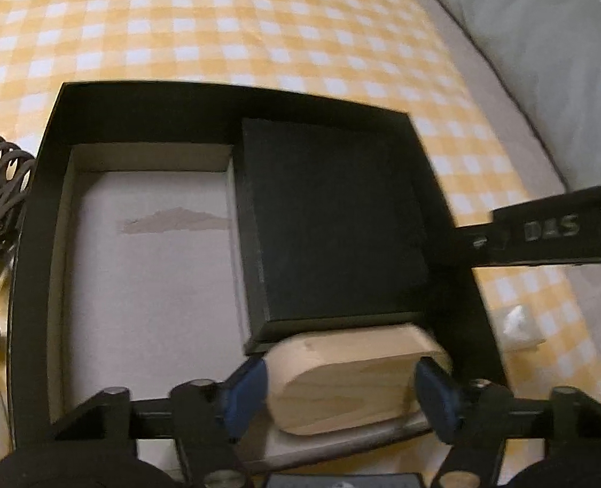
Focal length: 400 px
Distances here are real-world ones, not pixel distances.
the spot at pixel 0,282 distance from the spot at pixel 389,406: 0.210 m
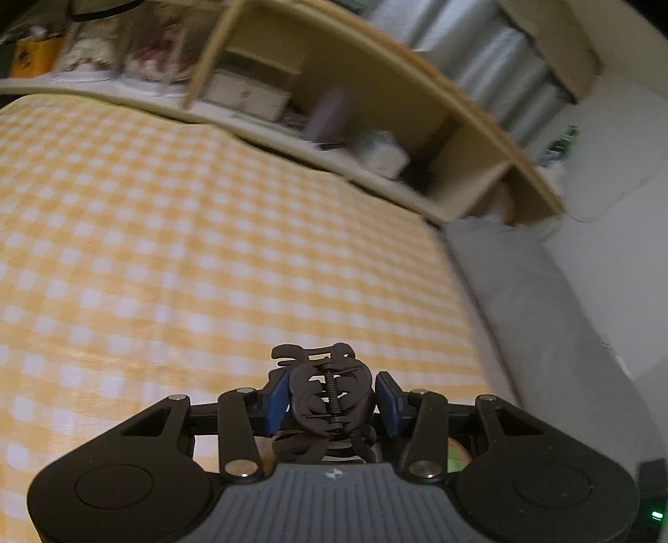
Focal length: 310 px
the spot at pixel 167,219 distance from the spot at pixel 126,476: 0.343 m
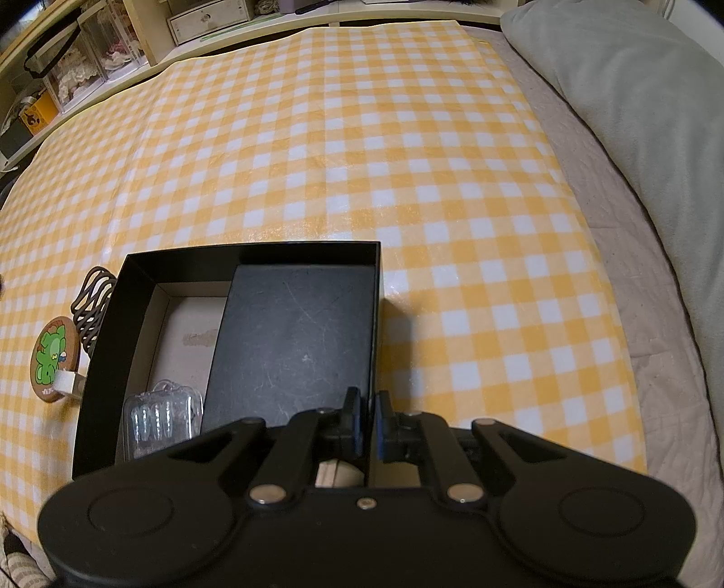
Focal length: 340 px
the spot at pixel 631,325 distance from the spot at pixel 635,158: 0.185 m
